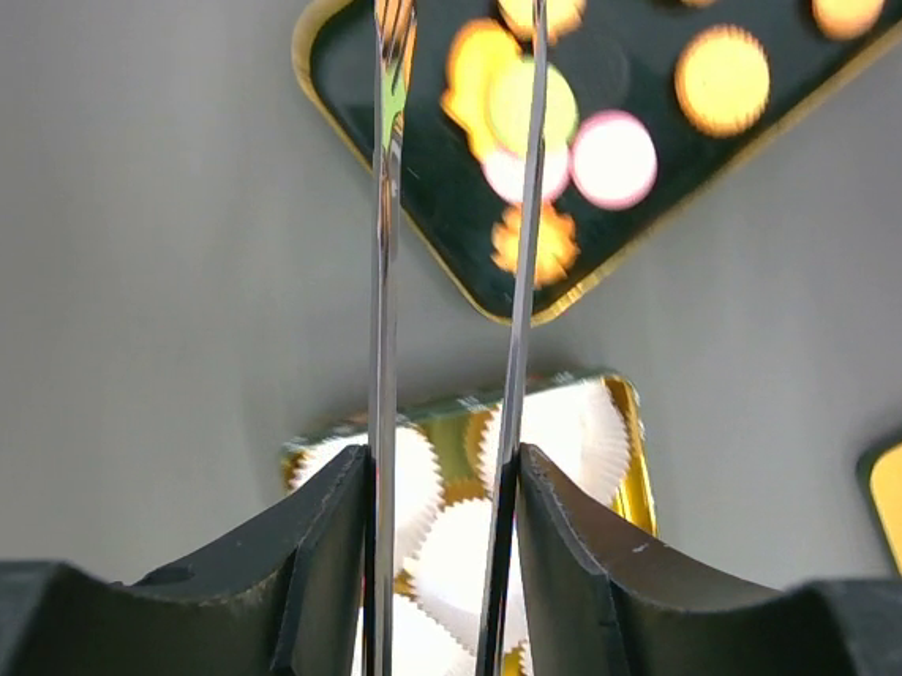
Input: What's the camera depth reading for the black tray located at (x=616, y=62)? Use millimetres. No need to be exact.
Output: 314 mm
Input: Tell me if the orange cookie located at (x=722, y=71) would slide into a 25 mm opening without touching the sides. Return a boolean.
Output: false
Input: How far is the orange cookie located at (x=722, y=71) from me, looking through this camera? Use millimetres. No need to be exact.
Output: 312 mm
